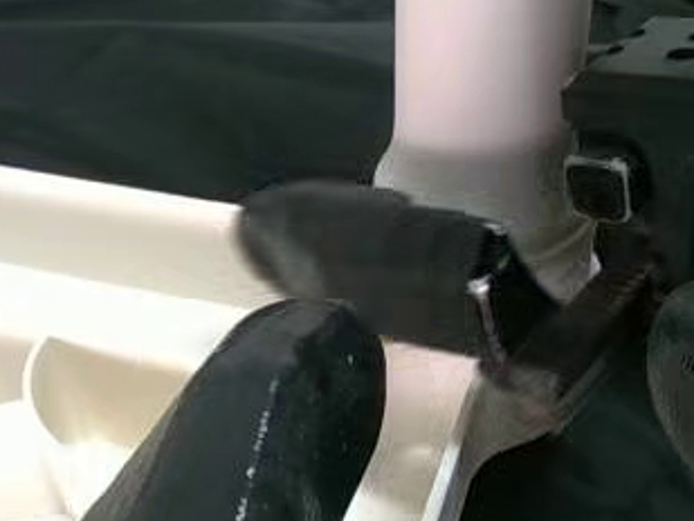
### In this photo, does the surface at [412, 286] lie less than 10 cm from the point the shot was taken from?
no

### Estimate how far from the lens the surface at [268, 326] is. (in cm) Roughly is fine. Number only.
9

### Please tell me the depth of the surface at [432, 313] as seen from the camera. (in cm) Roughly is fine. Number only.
14

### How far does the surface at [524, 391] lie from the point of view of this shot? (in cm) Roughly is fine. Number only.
14

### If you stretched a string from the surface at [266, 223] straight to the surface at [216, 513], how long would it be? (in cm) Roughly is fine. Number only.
11

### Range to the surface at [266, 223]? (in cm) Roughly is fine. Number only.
17

